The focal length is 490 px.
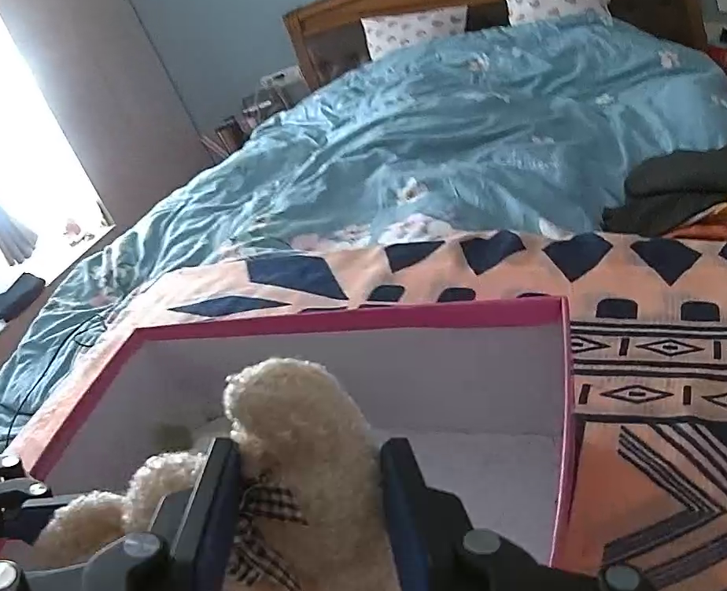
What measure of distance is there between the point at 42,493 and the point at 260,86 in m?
2.535

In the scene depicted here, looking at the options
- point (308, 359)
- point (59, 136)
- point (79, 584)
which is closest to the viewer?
point (79, 584)

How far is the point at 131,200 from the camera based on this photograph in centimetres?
237.9

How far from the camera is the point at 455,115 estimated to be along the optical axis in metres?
0.947

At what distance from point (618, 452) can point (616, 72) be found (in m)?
1.262

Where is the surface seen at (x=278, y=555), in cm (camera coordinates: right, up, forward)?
(-2.0, -6.5, 10.8)

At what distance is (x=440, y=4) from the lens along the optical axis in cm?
166.2

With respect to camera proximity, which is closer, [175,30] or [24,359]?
[24,359]

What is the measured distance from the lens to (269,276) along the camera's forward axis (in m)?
0.541

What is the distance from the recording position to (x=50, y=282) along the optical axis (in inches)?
76.49

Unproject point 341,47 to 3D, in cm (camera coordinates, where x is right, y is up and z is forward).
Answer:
(-7.0, 110.3, 195.2)

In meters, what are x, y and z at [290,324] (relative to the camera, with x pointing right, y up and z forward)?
(-0.040, -0.016, 0.266)

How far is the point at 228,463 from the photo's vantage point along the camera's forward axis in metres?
0.099

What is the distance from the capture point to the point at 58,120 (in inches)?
78.62

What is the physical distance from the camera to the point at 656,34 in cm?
131.5

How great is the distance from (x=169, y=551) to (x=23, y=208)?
262.9 cm

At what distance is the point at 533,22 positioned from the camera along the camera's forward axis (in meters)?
1.352

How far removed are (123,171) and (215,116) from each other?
2.091 ft

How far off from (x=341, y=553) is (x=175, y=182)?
2821 mm

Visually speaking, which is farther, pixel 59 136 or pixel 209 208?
pixel 59 136

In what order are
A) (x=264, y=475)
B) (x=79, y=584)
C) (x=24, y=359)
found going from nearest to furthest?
(x=79, y=584)
(x=264, y=475)
(x=24, y=359)

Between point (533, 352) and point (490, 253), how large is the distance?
0.223m

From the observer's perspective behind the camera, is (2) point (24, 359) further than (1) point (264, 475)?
Yes
